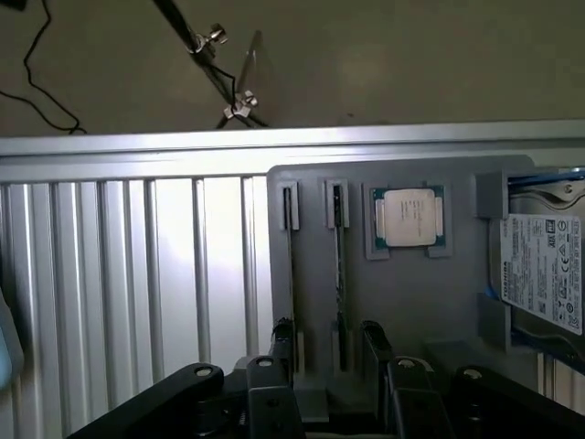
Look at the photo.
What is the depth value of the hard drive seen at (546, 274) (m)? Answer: 0.205
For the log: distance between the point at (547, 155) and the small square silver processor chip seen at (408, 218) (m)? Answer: 0.129
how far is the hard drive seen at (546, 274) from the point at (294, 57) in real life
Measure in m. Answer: 1.117
